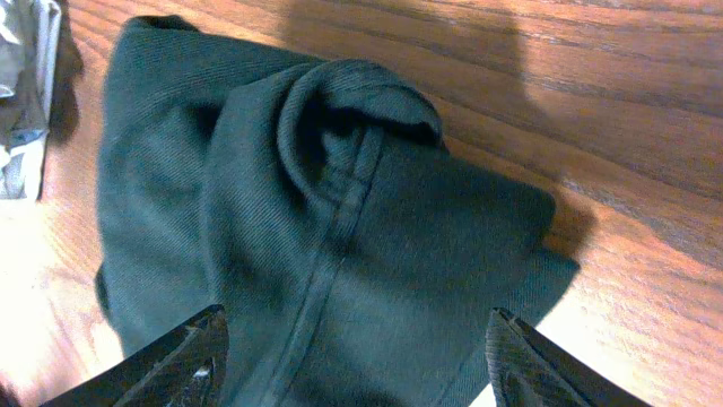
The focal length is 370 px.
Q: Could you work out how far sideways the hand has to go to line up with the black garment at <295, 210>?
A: Around 0.9 in left.
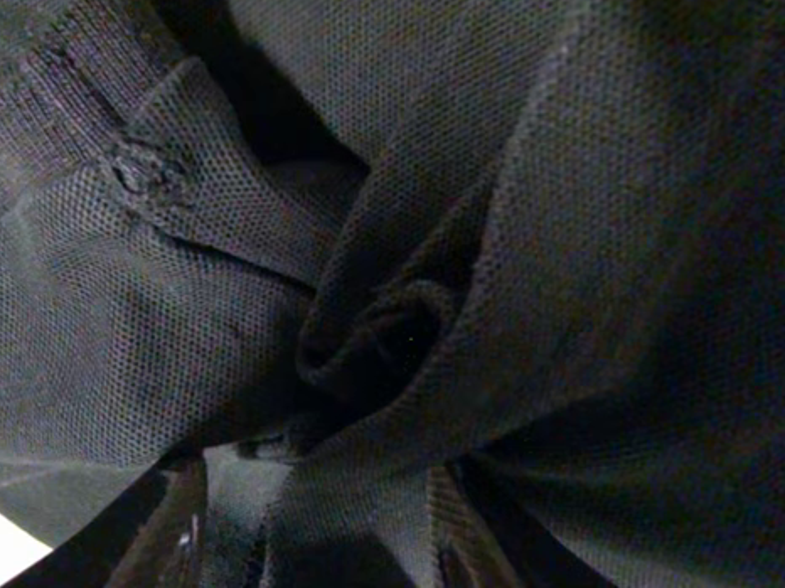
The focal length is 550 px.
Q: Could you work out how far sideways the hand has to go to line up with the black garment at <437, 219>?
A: Around 0.7 in right.
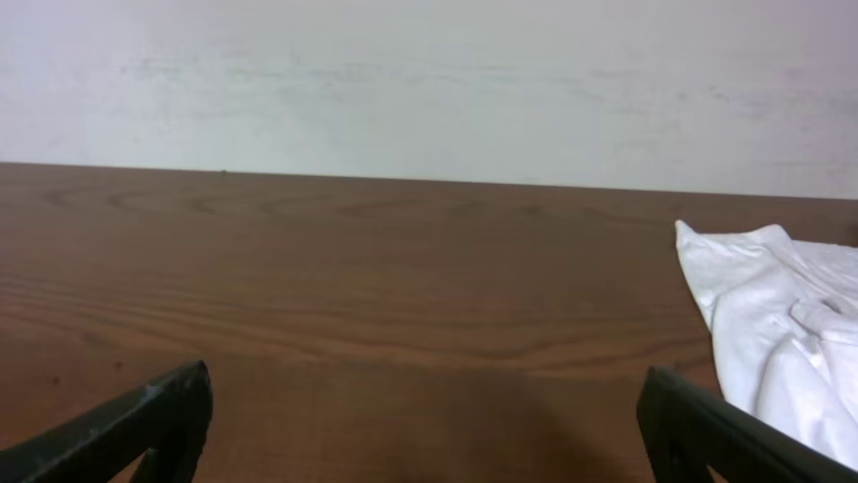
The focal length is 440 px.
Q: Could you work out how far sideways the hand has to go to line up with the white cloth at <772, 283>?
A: Around 12.4 in right.
